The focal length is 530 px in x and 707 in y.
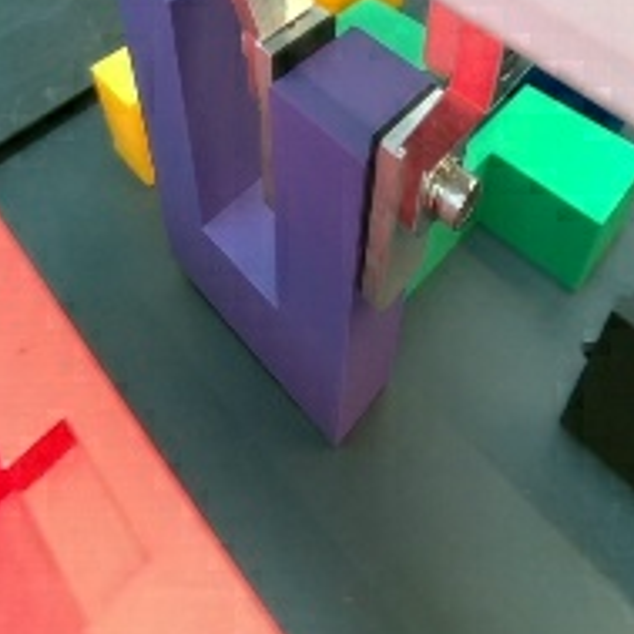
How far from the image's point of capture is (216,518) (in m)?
0.178

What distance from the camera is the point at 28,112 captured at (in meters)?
0.280

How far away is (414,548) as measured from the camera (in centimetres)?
17.2

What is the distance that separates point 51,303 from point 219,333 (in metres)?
0.075

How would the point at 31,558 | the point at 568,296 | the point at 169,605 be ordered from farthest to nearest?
the point at 568,296, the point at 31,558, the point at 169,605

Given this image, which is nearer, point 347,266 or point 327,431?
point 347,266

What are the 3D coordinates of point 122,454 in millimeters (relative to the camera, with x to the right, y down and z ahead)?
(-49, 26, 130)

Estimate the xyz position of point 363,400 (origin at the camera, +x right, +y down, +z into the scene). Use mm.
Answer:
(17, 23, 194)

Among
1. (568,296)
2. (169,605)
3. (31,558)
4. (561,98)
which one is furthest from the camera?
(561,98)

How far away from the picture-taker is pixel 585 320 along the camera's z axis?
0.217 metres

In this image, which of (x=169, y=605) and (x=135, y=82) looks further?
(x=135, y=82)

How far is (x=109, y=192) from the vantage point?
264 mm

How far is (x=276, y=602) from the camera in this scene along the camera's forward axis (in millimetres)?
164

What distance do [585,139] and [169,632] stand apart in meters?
0.217

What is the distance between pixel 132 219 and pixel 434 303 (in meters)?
0.146

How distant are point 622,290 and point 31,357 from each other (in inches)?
8.89

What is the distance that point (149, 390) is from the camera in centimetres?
20.5

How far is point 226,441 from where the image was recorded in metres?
0.193

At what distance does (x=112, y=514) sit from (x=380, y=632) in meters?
0.084

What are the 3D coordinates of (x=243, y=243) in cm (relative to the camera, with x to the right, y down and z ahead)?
(-2.8, -2.1, 20.0)

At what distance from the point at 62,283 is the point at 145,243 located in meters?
0.039

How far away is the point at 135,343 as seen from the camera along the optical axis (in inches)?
8.50

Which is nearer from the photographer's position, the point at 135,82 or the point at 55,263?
the point at 135,82
